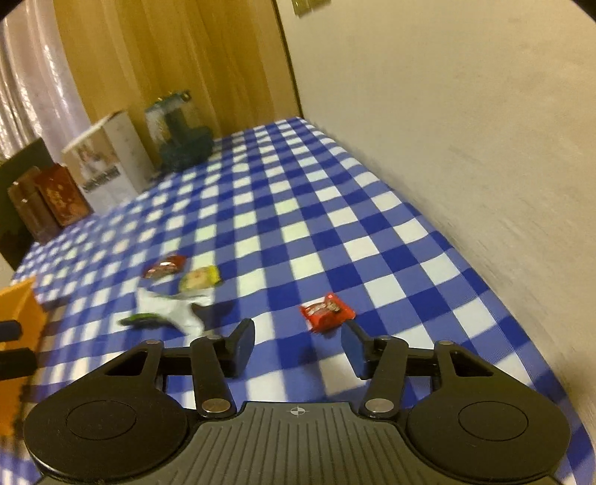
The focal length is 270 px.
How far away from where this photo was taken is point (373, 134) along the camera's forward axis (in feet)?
1.090

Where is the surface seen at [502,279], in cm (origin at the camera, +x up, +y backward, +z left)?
(-1.7, -18.1, -16.7)

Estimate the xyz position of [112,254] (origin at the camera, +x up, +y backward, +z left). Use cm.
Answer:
(0.6, -38.0, 29.9)

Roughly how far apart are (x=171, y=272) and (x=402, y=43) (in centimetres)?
34.8

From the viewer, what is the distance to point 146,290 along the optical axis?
0.278 m

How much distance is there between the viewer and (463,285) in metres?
0.202

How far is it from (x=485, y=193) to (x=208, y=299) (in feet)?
0.869

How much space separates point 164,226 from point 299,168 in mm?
229

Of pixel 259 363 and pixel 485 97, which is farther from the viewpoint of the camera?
pixel 259 363

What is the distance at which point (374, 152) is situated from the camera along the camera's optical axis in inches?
13.77

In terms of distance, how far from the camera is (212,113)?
0.586 meters

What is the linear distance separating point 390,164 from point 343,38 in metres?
0.186

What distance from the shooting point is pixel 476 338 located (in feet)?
0.551

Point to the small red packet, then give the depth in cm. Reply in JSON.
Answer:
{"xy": [326, 311], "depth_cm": 20.3}

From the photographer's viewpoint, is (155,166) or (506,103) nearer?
(506,103)

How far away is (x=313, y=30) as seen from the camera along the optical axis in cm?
34.7

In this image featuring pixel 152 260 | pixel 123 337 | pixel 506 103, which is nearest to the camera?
pixel 506 103

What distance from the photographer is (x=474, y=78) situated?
0.436 ft
